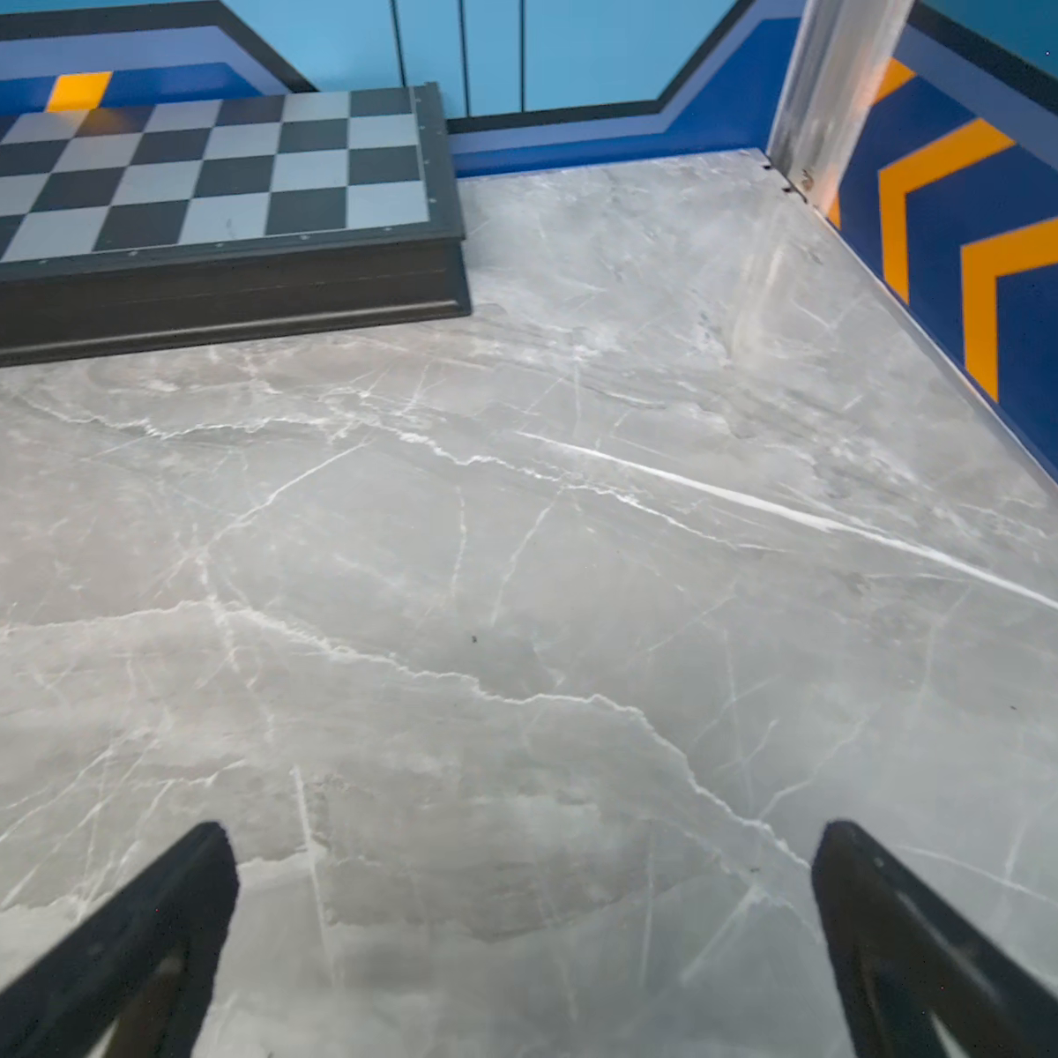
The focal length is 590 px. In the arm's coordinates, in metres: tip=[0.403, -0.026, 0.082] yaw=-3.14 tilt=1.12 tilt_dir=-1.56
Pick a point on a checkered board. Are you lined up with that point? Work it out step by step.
Checkered board: at (108, 191)
Spot straight below the gripper: (529, 911)
Error right in the image ≈ -0.198 m
Error up in the image ≈ 0.262 m
Image right, in the arm's axes = (cos(yaw), sin(yaw)) = (cos(-3.14), sin(-3.14)) = (-1.000, -0.002)
Image up, in the arm's axes = (-sin(yaw), cos(yaw)) = (0.002, -1.000)
Move = error right * image right + error up * image up = -0.198 * (-1.000, -0.002) + 0.262 * (0.002, -1.000) = (0.199, -0.262) m
Goal = tip + move = (0.403, -0.026) + (0.199, -0.262) = (0.602, -0.288) m
Length of the move = sqrt(0.199^2 + (-0.262)^2) = 0.329 m
Lined up (within 0.02 m)? 0.329 >= 0.02, so no
